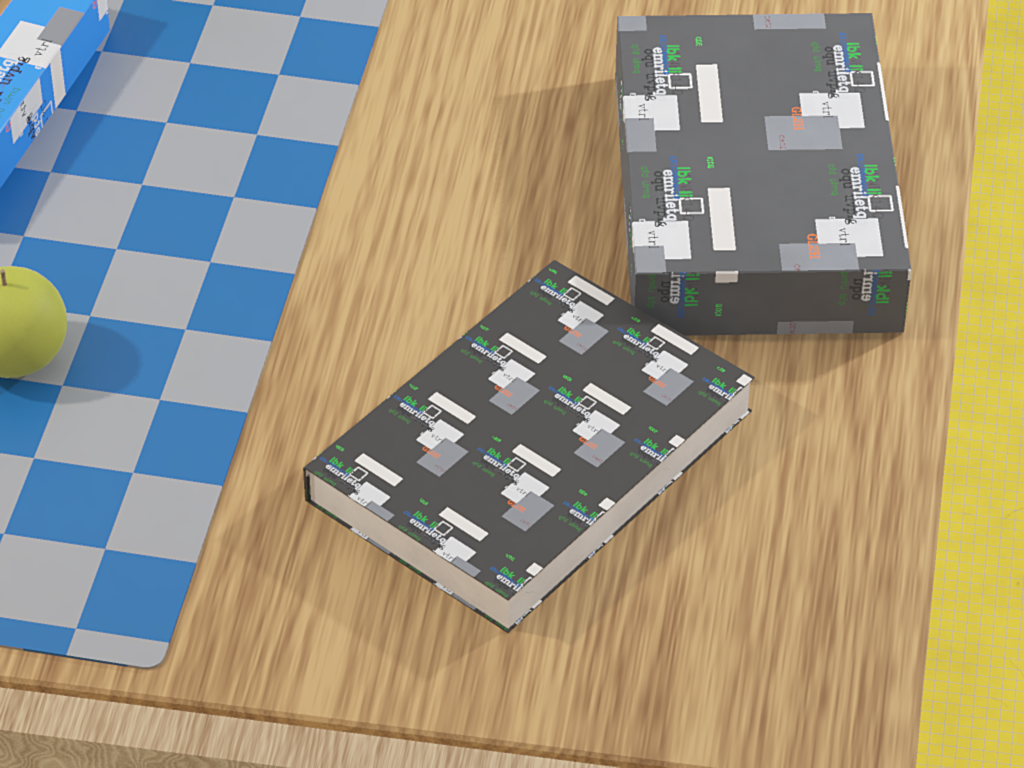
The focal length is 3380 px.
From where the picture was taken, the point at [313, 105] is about 6.5 feet away.
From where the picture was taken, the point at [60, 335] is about 5.9 feet away.
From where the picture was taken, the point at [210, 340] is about 6.0 feet away.
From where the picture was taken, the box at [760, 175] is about 6.1 feet away.
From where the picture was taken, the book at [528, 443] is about 5.7 feet away.
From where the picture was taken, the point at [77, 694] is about 5.5 feet away.
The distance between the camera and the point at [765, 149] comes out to 6.1 feet.
